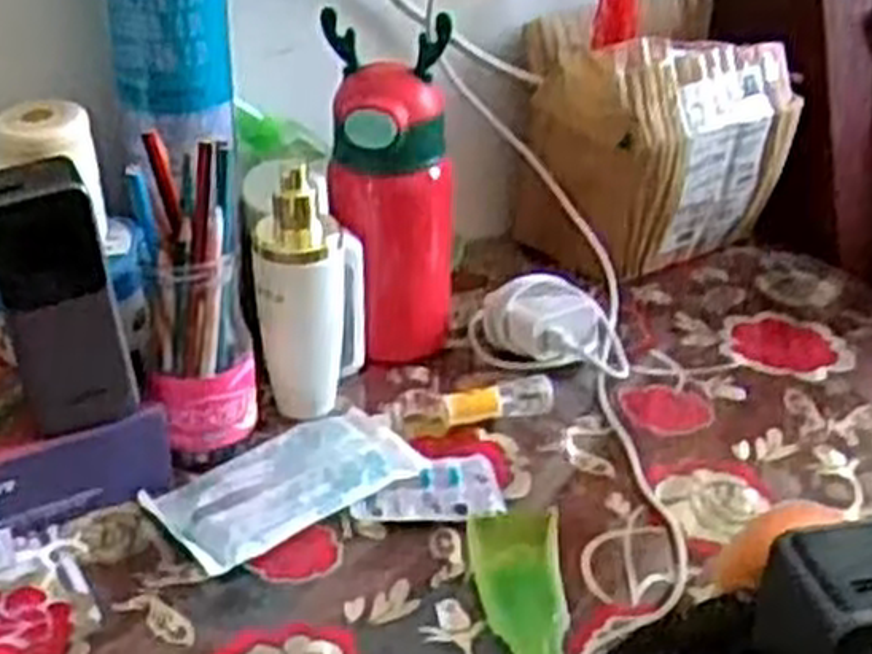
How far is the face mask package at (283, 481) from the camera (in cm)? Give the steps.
Edges: (173, 537), (401, 437)
Physical size: about 13.1 cm
Size in pixels = sqrt((401 - 173)^2 + (537 - 437)^2) = 249 px
Focal length: about 1250 px
Distance from the camera = focal length * physical size / size in pixels = 1250 * 13.1 / 249 = 65.8 cm
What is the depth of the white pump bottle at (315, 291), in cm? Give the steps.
Edges: (300, 162), (318, 418)
Physical size: about 14.4 cm
Size in pixels = sqrt((318 - 300)^2 + (418 - 162)^2) = 257 px
Distance from the camera = focal length * physical size / size in pixels = 1250 * 14.4 / 257 = 70.0 cm
